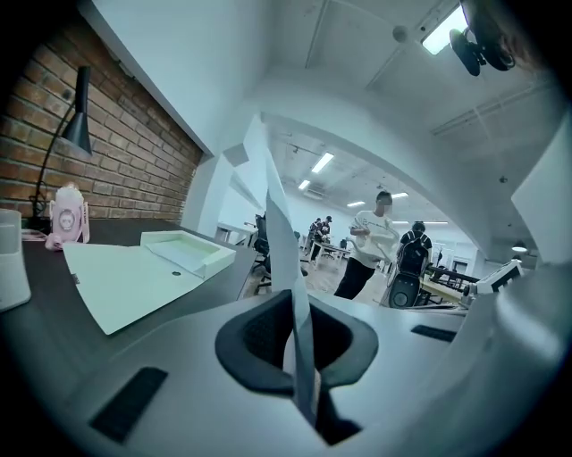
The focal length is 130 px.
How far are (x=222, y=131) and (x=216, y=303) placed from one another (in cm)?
141.0

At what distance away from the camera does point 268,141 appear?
3.138 meters

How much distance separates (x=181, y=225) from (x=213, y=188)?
18.12 inches

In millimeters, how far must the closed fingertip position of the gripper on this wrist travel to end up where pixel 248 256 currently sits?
678

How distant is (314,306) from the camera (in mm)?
87

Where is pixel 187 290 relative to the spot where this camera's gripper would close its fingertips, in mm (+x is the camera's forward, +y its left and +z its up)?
(170, 264, -110)

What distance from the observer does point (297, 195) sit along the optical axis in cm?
502.8

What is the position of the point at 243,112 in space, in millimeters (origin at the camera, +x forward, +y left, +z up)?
(1091, 444, 1148)

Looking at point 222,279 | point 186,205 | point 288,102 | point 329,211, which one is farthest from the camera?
point 329,211

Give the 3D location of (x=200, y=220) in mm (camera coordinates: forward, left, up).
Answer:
(1132, 808, 53)

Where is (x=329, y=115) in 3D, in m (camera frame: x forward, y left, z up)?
(1.306, -0.494, 1.324)

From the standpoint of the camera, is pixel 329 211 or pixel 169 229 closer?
pixel 169 229

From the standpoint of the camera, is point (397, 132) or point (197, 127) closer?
point (197, 127)

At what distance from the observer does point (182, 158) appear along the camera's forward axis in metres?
0.849

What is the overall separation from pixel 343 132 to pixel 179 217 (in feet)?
6.431

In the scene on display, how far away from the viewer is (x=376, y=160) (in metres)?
1.494

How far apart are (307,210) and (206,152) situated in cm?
432.3

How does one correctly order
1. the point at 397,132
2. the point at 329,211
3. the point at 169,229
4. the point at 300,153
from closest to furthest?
the point at 169,229 → the point at 397,132 → the point at 300,153 → the point at 329,211

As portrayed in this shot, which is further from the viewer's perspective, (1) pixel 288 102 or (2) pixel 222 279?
(1) pixel 288 102

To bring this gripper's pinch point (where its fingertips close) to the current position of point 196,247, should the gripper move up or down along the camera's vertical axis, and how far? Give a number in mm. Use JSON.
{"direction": "down", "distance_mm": 44}

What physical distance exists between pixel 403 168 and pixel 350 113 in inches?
41.02

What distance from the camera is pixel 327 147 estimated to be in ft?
9.932

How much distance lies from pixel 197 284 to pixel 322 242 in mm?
4179

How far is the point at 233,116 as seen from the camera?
1.075m

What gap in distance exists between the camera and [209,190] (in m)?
1.134

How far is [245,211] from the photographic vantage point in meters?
3.701

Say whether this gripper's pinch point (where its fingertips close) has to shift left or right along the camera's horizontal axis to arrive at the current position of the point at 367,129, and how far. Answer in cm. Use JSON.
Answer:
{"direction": "right", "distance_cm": 102.7}
